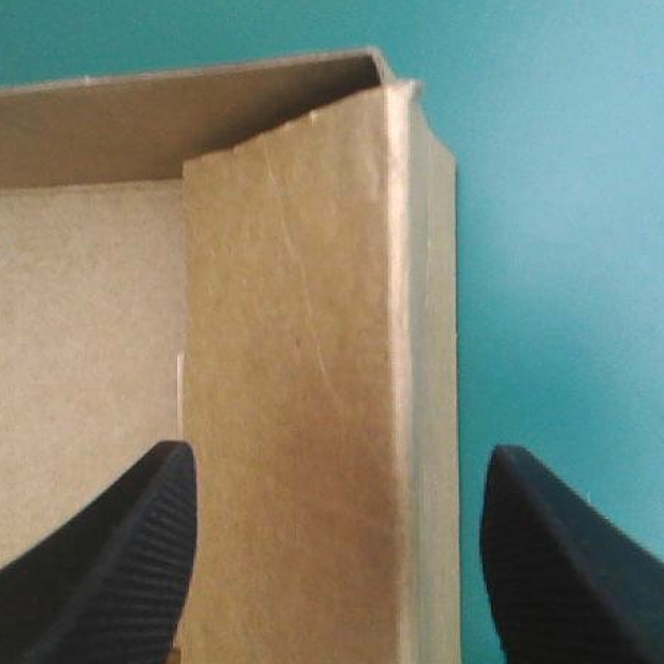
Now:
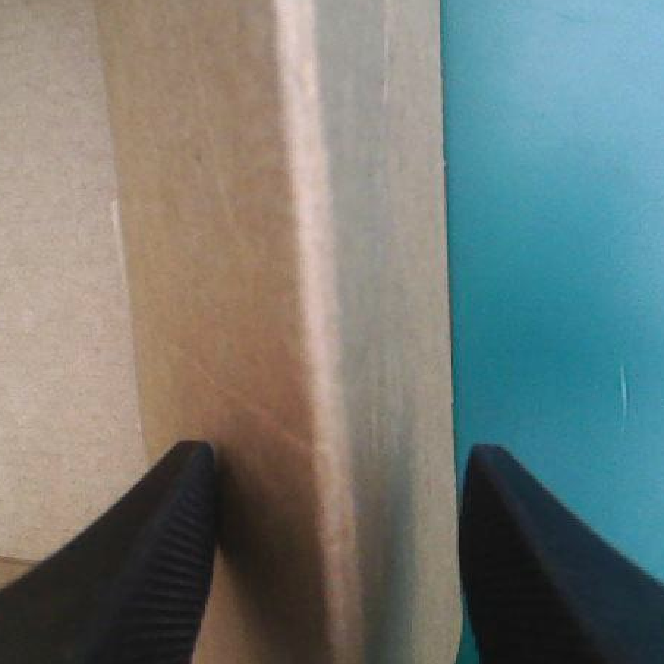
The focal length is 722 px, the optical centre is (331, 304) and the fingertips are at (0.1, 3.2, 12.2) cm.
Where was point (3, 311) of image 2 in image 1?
[97, 426]
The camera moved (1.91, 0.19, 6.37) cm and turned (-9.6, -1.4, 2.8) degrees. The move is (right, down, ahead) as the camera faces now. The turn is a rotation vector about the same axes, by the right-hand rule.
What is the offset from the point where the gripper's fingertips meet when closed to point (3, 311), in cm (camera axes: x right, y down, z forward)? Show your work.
In image 1: (97, 426)
Lens distortion: small
Corrected for the turn = (97, 426) rotated by (9.6, 1.4, -2.8) degrees = (123, 314)
Parallax in x = 123 - 3 = 120 px
Pixels from centre = 123 - 331 = -208 px
Depth = (focal length * move right - pixels from centre * move ahead) / parallax = (722 * 1.91 - (-208) * 6.37) / 120 = (1379.02 - (-1324.96)) / 120 = 2703.98 / 120 = 22.5 cm
Right of the camera = (x - centre x) * depth / focal length = (3 - 331) * 22.5 / 722 = -10.2 cm
Down from the camera = (y - centre y) * depth / focal length = (311 - 304) * 22.5 / 722 = 0.2 cm
Offset = (right, down, depth) - fingertips = (-10.2, 0.2, 22.5) - (0.1, 3.2, 12.2) = (-10.3, -3.0, 10.3) cm
Between the fingers? no
